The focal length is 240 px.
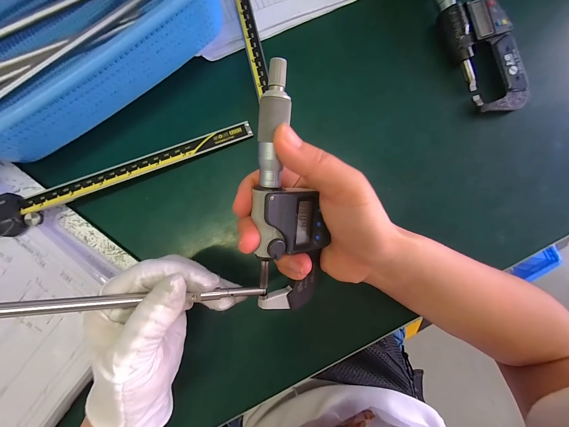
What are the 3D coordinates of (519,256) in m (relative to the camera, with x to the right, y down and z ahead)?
(0.227, 0.042, 0.231)

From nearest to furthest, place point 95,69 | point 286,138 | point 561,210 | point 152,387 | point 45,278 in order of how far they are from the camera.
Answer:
point 286,138 < point 152,387 < point 95,69 < point 45,278 < point 561,210

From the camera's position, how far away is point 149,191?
23.8cm

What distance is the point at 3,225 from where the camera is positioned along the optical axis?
19.7 cm

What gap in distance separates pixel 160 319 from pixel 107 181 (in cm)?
15.4

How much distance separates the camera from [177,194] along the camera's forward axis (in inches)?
9.31

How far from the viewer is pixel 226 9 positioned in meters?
0.244

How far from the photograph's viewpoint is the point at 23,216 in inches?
8.11

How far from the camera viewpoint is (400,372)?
0.319 m

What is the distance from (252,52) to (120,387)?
0.929 ft

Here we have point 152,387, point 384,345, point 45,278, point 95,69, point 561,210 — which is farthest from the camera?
point 384,345

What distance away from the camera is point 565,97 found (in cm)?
24.5

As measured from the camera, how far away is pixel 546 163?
0.793 feet

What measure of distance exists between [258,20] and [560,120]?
1.064 ft

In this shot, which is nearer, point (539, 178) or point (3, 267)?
point (3, 267)

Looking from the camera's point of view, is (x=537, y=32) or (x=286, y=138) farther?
(x=537, y=32)

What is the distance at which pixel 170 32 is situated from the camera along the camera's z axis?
0.635ft

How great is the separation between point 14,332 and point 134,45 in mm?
254

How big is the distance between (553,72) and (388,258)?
0.287 m

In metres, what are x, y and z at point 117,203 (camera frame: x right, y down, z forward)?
(-0.165, -0.010, 0.236)

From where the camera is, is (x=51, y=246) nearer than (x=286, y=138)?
No

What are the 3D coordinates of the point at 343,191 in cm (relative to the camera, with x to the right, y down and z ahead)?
(3.3, -1.2, 13.4)

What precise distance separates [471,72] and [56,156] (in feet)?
1.340
